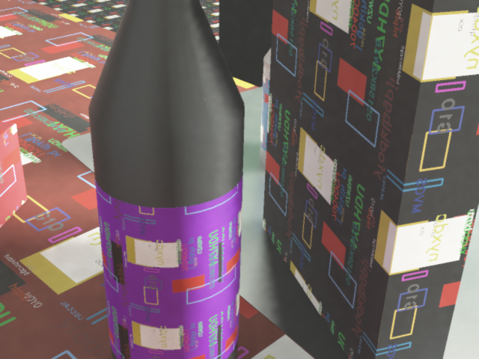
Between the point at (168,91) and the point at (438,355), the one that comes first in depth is the point at (168,91).
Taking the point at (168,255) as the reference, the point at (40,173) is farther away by 321 millimetres.
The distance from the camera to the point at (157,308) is 340 millimetres.
